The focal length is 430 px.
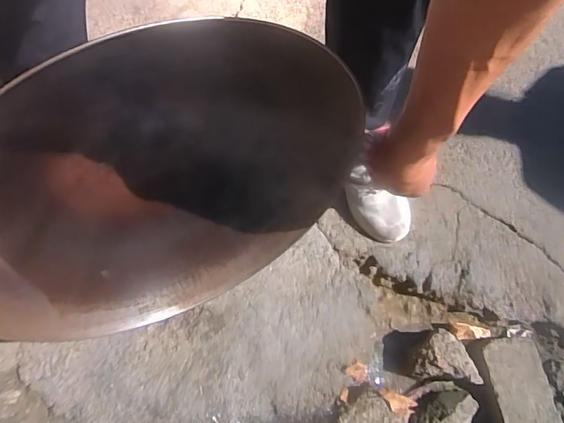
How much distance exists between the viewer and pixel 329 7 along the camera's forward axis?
1.783 ft

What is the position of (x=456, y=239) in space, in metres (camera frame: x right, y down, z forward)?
(0.322, 0.052, 0.818)

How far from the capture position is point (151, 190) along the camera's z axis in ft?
1.751

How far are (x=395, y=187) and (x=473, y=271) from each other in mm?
410

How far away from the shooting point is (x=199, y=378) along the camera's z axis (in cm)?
69.4

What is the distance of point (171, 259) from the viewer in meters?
0.618

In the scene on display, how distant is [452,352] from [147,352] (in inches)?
19.46

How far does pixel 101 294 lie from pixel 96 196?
0.420 feet

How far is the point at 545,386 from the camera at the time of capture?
721mm

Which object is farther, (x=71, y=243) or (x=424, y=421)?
(x=424, y=421)

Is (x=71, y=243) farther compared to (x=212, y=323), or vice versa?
(x=212, y=323)

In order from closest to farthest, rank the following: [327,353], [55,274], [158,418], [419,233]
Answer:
[55,274] → [158,418] → [327,353] → [419,233]

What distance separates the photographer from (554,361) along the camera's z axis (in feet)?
2.397

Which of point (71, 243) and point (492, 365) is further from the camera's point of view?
point (492, 365)

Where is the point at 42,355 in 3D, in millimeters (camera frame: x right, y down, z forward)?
(-394, 237, 709)

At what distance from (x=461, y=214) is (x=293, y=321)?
1.268 ft

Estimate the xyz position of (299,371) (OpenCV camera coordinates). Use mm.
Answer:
(28, 264, 722)

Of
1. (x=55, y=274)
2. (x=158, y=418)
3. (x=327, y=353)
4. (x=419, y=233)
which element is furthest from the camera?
(x=419, y=233)

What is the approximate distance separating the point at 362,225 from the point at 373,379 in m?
0.273

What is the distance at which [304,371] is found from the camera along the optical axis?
724mm

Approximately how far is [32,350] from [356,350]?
54.5 centimetres

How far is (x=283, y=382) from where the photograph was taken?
0.714 meters

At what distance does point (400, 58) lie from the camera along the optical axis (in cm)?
57.0
